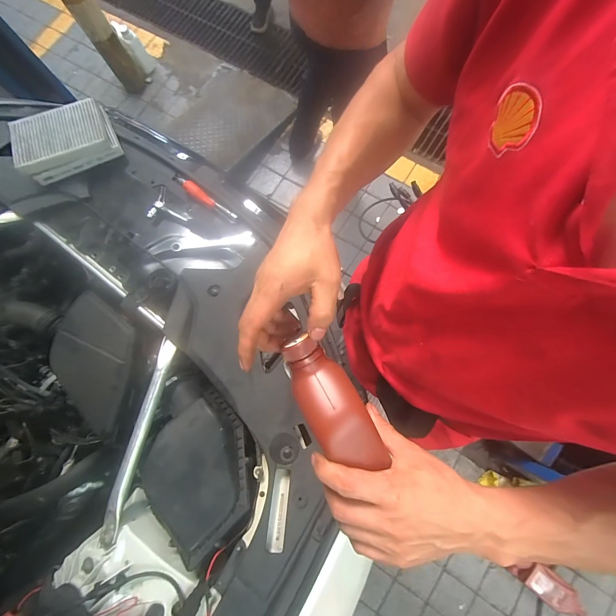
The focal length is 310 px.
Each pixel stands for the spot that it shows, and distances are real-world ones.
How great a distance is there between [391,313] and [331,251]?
125mm

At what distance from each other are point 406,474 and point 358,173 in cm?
32.3

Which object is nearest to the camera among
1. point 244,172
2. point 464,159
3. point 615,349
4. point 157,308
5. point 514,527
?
point 615,349

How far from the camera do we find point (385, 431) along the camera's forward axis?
33.4 centimetres

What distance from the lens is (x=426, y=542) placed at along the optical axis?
0.272 m

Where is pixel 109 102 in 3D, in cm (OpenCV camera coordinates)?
(-135.5, -140.6, 213.2)

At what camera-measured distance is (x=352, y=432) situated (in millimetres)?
296

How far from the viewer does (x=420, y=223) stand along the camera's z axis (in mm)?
349

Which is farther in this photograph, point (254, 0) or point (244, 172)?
point (254, 0)

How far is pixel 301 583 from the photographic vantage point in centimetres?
55.7

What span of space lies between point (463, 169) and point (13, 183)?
115.2cm

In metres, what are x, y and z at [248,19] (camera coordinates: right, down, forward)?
(-0.395, -1.930, 2.086)

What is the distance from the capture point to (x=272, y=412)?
26.41 inches

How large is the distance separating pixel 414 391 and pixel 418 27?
37.8 cm

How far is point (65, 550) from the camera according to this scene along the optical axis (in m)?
0.797

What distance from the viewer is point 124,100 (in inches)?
79.92

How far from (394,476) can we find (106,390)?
2.116 feet

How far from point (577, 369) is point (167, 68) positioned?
274.6 centimetres

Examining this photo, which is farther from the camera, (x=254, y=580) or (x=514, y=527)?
(x=254, y=580)

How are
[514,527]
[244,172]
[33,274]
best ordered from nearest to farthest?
[514,527] < [33,274] < [244,172]

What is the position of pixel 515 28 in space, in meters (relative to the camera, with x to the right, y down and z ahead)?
(0.120, -0.162, 0.180)

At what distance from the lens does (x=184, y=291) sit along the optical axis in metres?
0.736

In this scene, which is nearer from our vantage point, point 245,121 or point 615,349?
point 615,349
